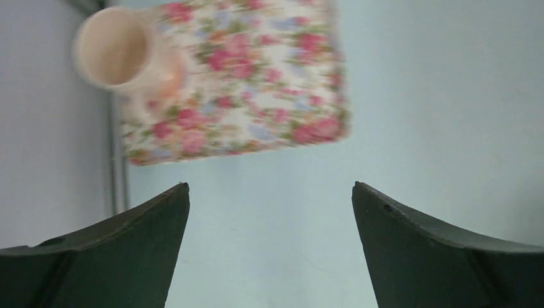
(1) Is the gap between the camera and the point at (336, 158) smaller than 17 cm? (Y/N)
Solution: N.
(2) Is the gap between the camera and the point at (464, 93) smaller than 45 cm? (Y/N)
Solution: Y.
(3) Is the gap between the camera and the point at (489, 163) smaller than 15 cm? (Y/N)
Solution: N.
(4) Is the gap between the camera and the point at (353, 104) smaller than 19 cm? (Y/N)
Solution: N.
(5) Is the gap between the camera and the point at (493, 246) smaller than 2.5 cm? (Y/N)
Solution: N.
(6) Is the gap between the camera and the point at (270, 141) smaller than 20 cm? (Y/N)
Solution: N.
